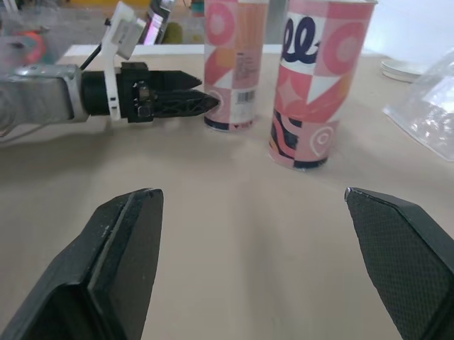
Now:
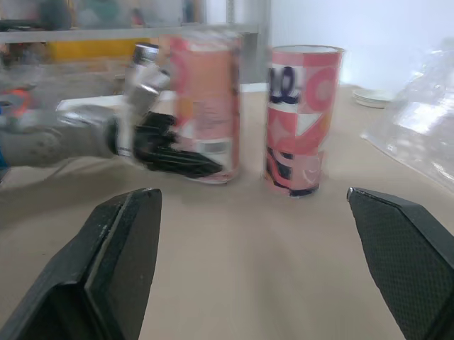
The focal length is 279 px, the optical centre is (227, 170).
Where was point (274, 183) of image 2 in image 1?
[279, 151]
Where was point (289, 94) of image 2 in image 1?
[306, 51]
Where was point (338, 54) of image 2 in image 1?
[370, 6]
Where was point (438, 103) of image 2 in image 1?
out of view
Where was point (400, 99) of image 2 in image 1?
[433, 73]
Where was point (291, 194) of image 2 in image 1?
[295, 165]
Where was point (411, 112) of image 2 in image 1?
[444, 88]
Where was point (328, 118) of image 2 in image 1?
[347, 84]
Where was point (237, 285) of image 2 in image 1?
[221, 256]
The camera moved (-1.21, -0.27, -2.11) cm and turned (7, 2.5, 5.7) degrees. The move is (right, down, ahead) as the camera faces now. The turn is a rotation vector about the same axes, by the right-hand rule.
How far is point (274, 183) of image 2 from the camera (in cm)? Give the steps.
Match in image 1: (279, 151)
Lens distortion: small
Corrected for the turn = (279, 151) rotated by (-7, -2.5, -5.7) degrees = (266, 181)
Shift in x = 266 − 274 = -8 px, too small to triangulate
Estimated depth ≈ 29.8 cm
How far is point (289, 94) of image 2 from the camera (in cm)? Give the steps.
Match in image 1: (306, 51)
Lens distortion: small
Corrected for the turn = (306, 51) rotated by (-7, -2.5, -5.7) degrees = (280, 84)
Shift in y = 84 − 94 = -10 px
Pixels from centre = 84 − 170 = -86 px
Depth = (focal length × move down − pixels from centre × move ahead) / shift = (279 × (-0.27) − (-86) × (-2.11)) / (-10) = (-75.33 − 181.46) / (-10) = -256.79 / (-10) = 25.7 cm
